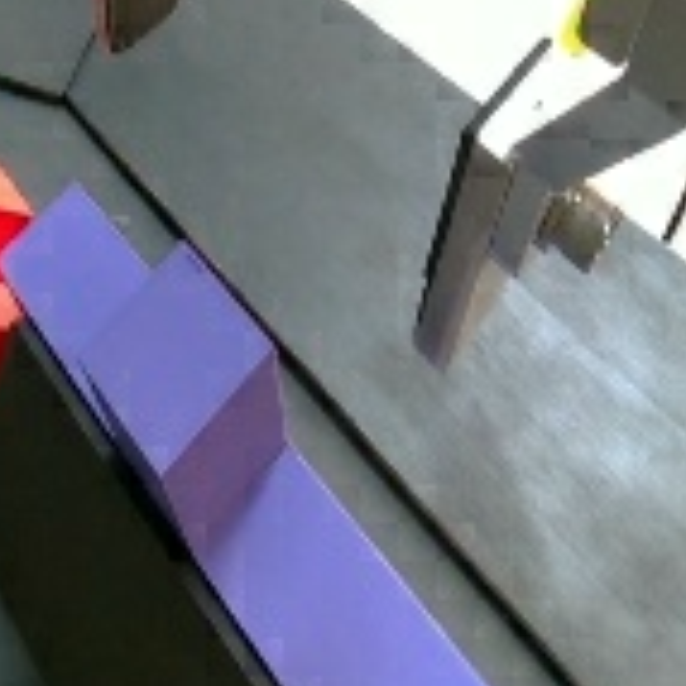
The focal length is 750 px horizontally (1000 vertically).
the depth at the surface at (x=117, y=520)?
Somewhere near 174 millimetres.
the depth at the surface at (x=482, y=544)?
Somewhere near 380 millimetres.
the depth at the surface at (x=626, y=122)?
Somewhere near 95 millimetres.
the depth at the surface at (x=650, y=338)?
Somewhere near 432 millimetres.
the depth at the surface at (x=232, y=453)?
Somewhere near 159 millimetres.
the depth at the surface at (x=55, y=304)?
Somewhere near 197 millimetres.
